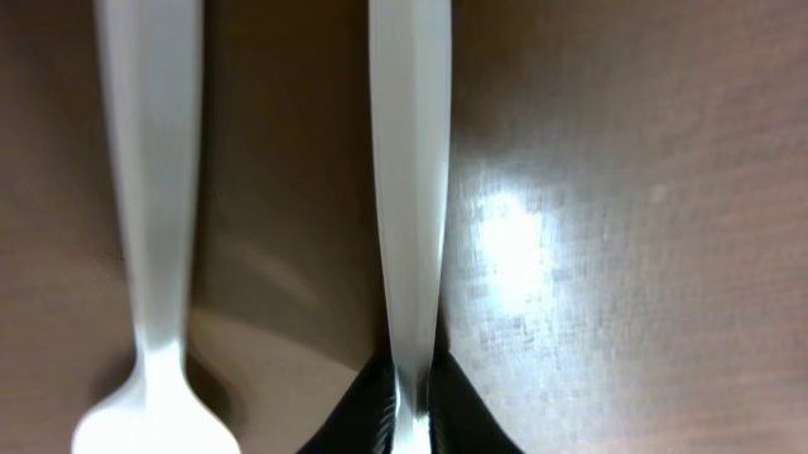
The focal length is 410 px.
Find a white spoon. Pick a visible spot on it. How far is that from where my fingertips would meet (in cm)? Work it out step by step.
Where the fingertips would meet: at (402, 372), depth ≈ 9.5 cm
White spoon: at (410, 23), depth ≈ 5.5 cm
Forward = object depth - fingertip depth = 5.5 - 9.5 = -4.0 cm
Right of the fingertips ≈ 0.2 cm
Down from the fingertips ≈ -6.1 cm
Distance = √(forward² + right² + down²) = √((-4.0)² + 0.2² + (-6.1)²) = 7.3 cm
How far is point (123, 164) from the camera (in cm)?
6.4
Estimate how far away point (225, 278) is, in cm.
7.8
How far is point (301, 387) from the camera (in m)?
0.099
